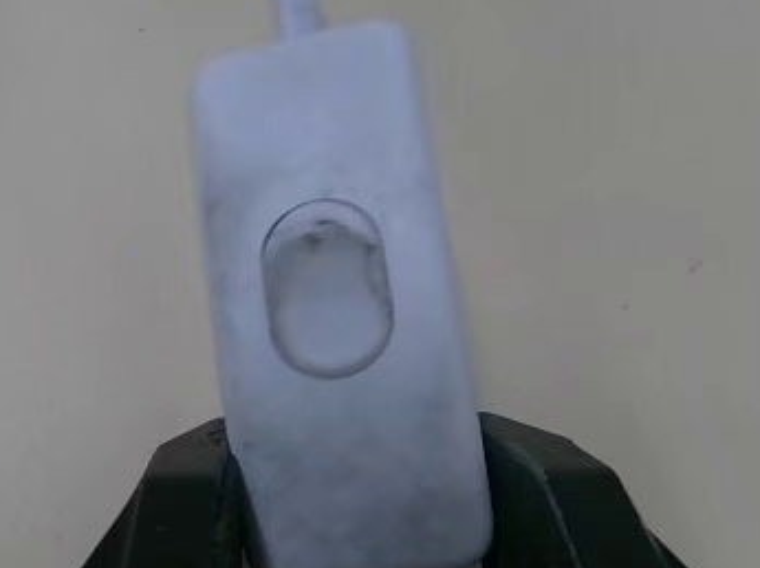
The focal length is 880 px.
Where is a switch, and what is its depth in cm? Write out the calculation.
Pixel: (335, 300)
Opposite edges: (268, 299), (385, 282)
Size in pixels = √((385 − 268)² + (299 − 282)²) = 118 px
True size ≈ 1.1 cm
Distance from the camera = focal length × true size / size in pixels = 880 × 1.1 / 118 = 8.2 cm
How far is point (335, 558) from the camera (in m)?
0.08
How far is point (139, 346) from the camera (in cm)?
10.7
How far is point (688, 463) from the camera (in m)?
0.11
